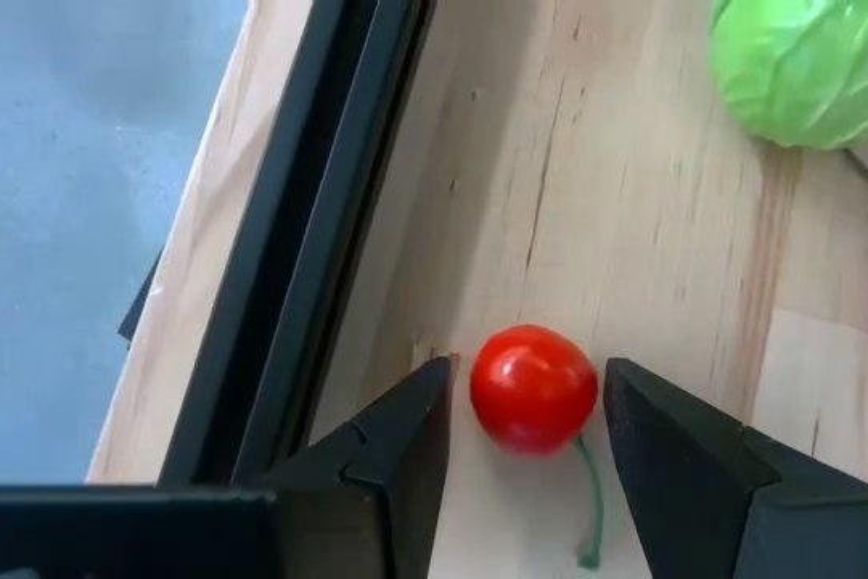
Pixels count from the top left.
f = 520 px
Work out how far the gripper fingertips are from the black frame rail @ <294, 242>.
Approximately 57 mm.
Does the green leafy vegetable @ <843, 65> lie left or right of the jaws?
Right.
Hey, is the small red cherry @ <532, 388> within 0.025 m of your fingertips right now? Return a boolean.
True
